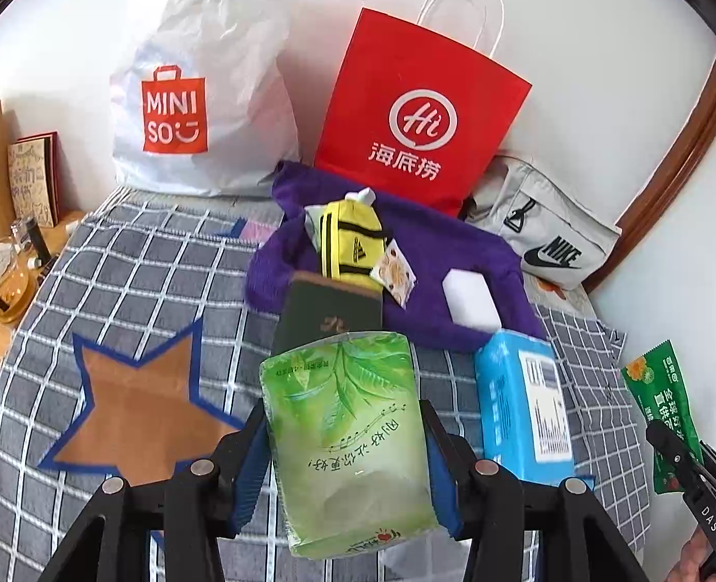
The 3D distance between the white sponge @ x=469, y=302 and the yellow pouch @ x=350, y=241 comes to 14.6cm.
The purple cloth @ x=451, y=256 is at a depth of 44.4cm.
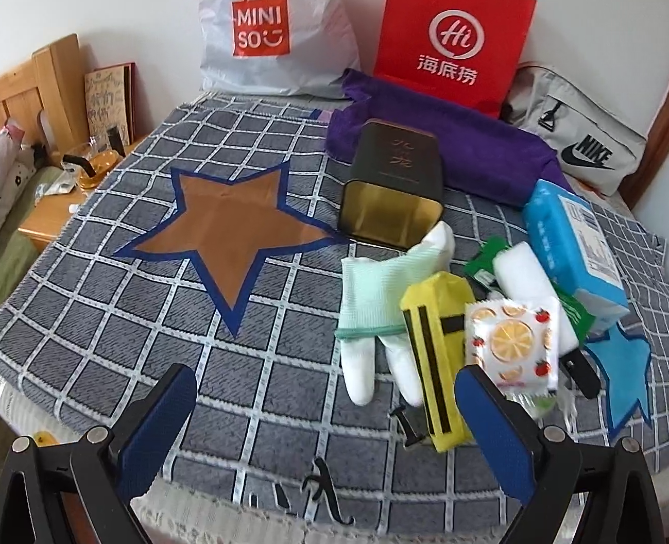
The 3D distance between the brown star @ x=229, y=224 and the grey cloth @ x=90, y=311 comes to 14.1cm.
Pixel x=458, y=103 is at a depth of 44.8cm.
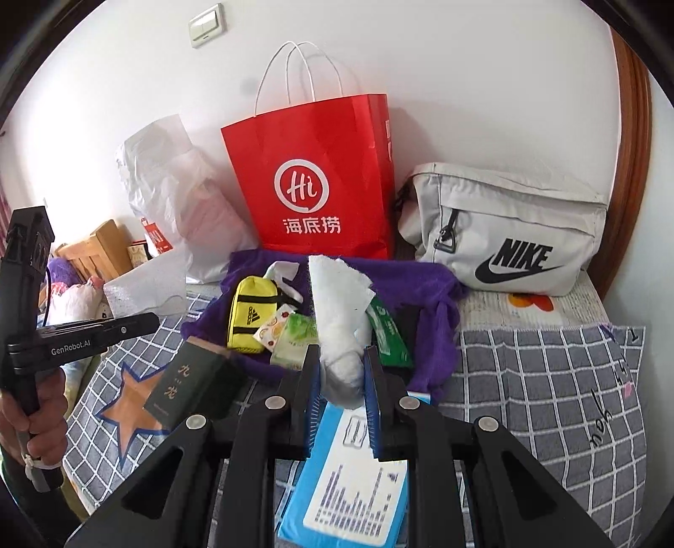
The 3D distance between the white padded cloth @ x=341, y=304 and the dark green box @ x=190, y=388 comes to 22.1cm.
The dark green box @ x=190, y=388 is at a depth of 23.4cm.
